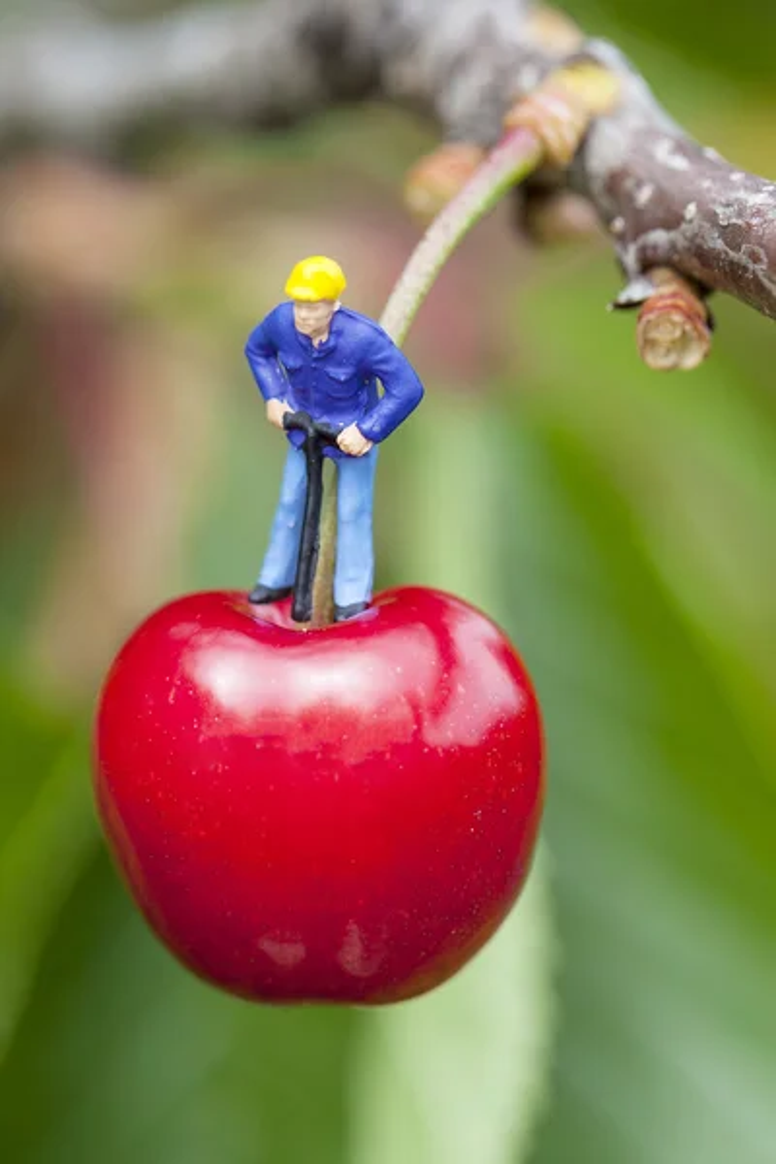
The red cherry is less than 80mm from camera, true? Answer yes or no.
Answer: No
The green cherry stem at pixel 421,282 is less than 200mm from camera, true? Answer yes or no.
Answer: Yes
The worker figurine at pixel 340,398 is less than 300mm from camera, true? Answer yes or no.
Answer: Yes
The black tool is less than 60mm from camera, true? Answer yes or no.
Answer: No
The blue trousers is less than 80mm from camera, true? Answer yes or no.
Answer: No
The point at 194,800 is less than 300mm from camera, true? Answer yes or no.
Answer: Yes
